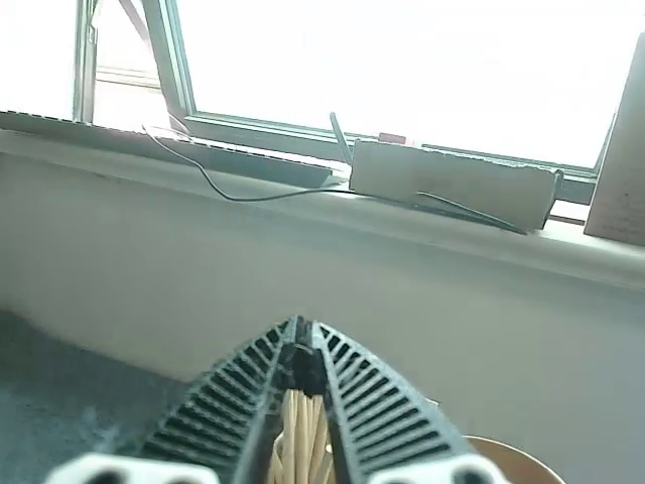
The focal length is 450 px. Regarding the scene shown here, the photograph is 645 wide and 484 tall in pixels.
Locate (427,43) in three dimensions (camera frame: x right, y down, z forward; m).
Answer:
(0.138, -0.294, 0.674)

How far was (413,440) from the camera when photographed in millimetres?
84

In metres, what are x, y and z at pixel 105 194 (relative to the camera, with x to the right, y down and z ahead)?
(-0.287, -0.061, 0.571)

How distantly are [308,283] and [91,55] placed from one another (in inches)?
21.16

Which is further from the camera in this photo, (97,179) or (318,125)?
(318,125)

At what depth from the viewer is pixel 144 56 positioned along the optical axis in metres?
0.831

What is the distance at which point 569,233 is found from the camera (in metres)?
0.399

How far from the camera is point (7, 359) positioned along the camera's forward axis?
1.842 ft

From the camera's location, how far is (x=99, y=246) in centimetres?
59.1

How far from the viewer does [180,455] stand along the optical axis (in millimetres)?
78

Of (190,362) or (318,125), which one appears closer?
(190,362)

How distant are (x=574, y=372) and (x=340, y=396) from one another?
15.80 inches

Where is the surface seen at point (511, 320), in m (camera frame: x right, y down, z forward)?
(0.168, 0.073, 0.433)

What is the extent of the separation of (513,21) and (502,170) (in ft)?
1.119

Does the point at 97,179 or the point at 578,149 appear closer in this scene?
the point at 97,179

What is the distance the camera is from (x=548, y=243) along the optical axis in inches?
15.19

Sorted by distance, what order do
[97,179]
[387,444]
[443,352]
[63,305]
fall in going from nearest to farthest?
[387,444], [443,352], [97,179], [63,305]

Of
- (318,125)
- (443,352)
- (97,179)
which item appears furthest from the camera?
(318,125)

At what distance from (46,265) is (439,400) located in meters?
0.545

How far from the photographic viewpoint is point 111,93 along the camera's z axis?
2.686 feet

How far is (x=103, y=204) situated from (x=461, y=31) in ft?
1.757

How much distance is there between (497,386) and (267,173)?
31.1cm

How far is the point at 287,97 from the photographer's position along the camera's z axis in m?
0.802
